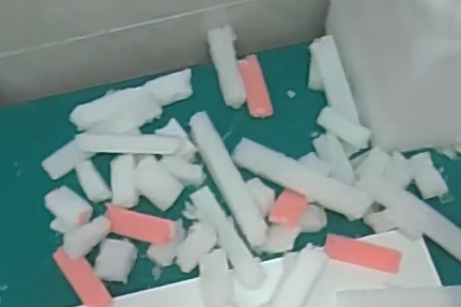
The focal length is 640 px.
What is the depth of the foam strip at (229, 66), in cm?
80.3
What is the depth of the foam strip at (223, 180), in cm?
72.8
